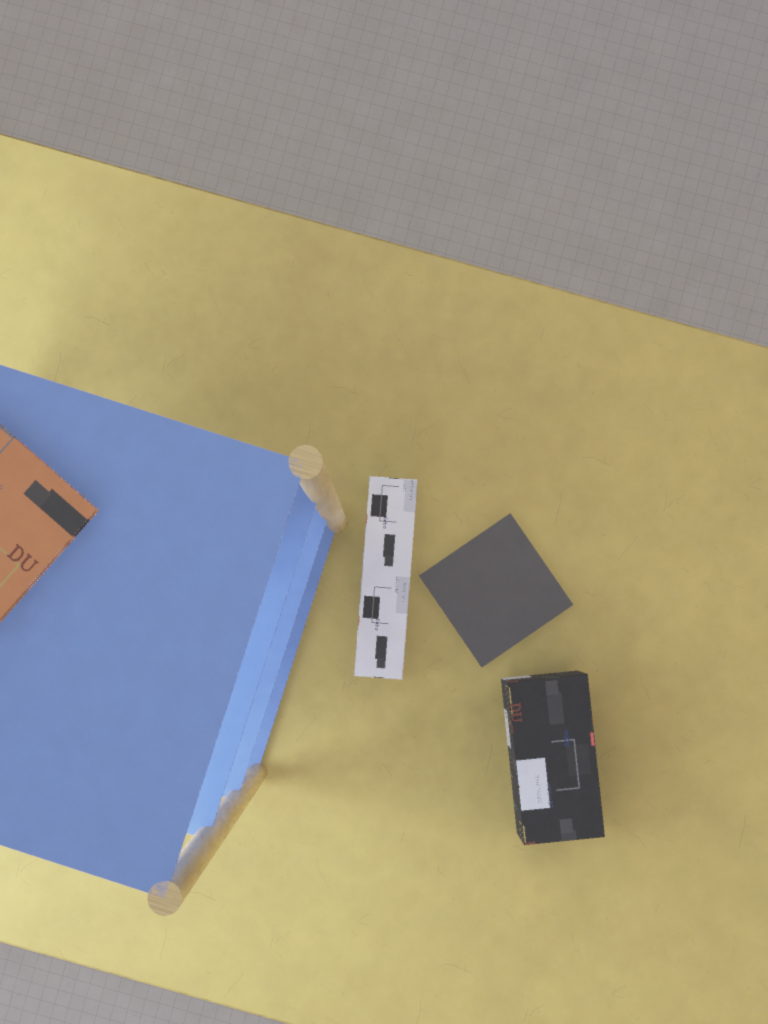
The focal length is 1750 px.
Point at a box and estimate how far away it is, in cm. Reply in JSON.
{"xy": [385, 577], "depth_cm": 159.6}
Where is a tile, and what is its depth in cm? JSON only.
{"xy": [496, 590], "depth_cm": 162.8}
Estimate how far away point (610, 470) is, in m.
1.638
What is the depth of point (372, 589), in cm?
159.5
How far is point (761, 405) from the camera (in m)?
1.641
